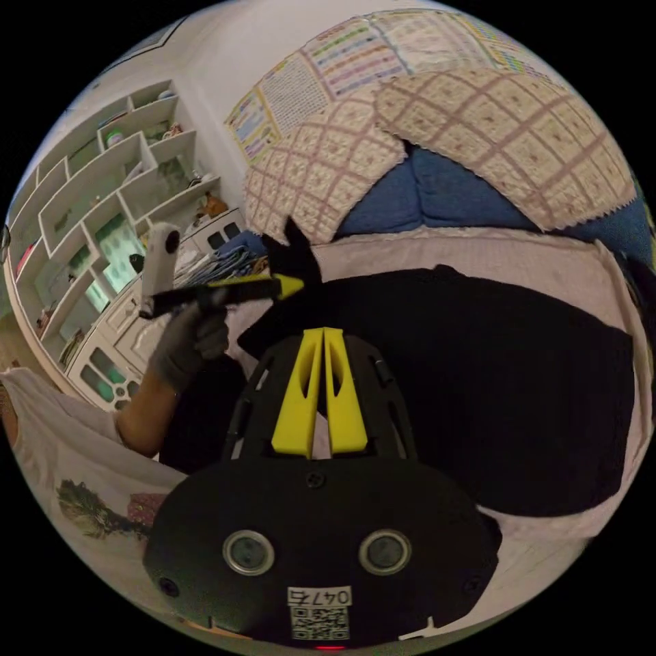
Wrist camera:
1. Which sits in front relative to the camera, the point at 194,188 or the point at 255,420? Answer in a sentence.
Between the point at 194,188 and the point at 255,420, the one more in the foreground is the point at 255,420.
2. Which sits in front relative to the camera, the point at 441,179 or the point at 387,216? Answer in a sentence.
Between the point at 441,179 and the point at 387,216, the one more in the foreground is the point at 441,179.
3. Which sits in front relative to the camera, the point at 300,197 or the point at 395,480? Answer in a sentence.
Between the point at 300,197 and the point at 395,480, the one more in the foreground is the point at 395,480.
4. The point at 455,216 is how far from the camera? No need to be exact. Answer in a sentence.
From where the picture was taken, the point at 455,216 is about 46 cm away.
